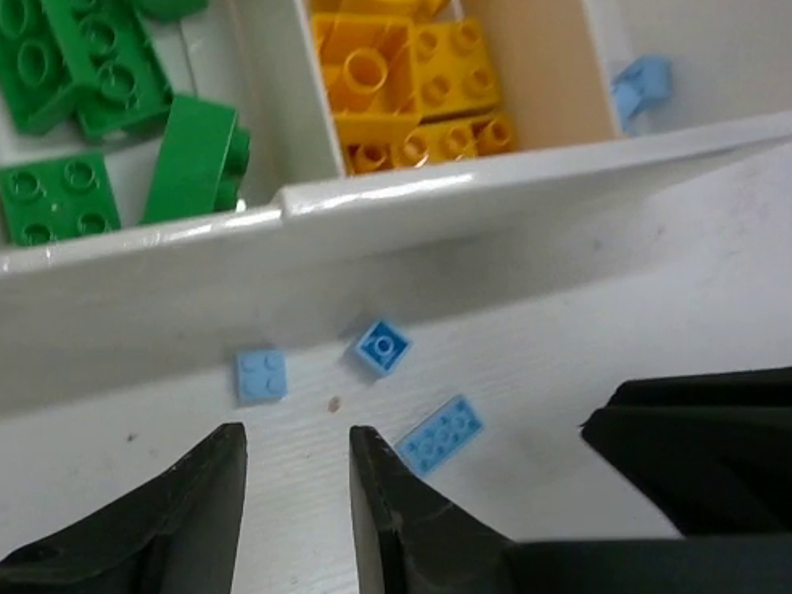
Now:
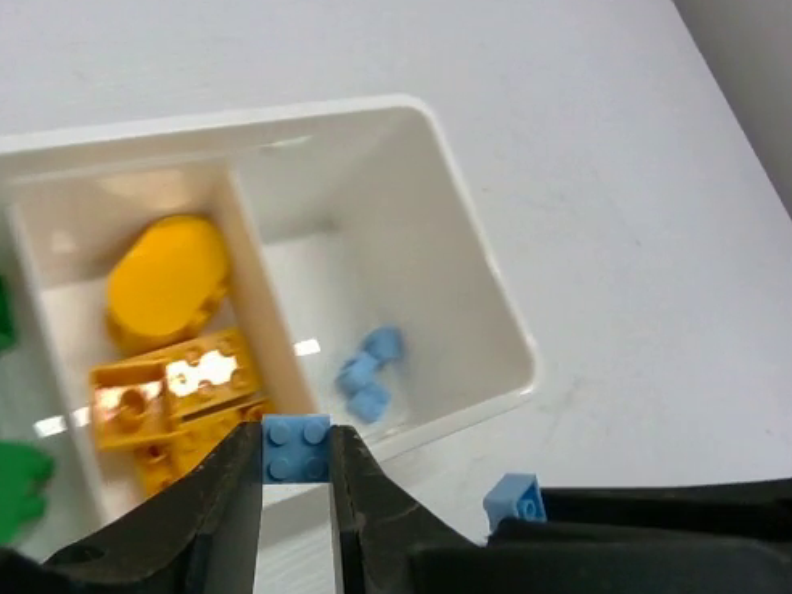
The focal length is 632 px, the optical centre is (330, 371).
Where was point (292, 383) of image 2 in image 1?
[565, 73]
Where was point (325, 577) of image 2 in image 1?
[541, 356]
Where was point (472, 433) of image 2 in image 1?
[728, 219]
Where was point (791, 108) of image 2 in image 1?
out of view
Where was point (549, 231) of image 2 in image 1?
out of view
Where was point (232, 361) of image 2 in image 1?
[470, 61]
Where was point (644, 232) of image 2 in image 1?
out of view
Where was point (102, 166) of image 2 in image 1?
out of view
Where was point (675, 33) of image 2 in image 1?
out of view
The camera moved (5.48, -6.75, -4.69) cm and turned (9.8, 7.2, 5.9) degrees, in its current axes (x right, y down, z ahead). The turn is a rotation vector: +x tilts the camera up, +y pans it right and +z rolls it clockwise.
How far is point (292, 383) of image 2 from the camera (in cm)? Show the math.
In image 1: (565, 73)
Lens distortion: small
Corrected for the turn = (565, 73) rotated by (-9.8, -7.2, -5.9) degrees = (443, 188)
Shift in y = 188 - 383 = -195 px
Pixels from centre = 188 - 371 = -183 px
Depth = (focal length * move down - pixels from centre * move ahead) / shift = (632 * (-6.75) - (-183) * (-4.69)) / (-195) = (-4266 - 858.27) / (-195) = -5124.27 / (-195) = 26.3 cm
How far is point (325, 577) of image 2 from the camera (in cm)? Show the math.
In image 1: (541, 356)
Lens distortion: small
Corrected for the turn = (541, 356) rotated by (-9.8, -7.2, -5.9) degrees = (460, 446)
Shift in x = 460 - 325 = 135 px
Pixels from centre = 460 - 330 = 130 px
Depth = (focal length * move right - pixels from centre * move ahead) / shift = (632 * 5.48 - 130 * (-4.69)) / 135 = (3463.36 - (-609.7)) / 135 = 4073.06 / 135 = 30.2 cm
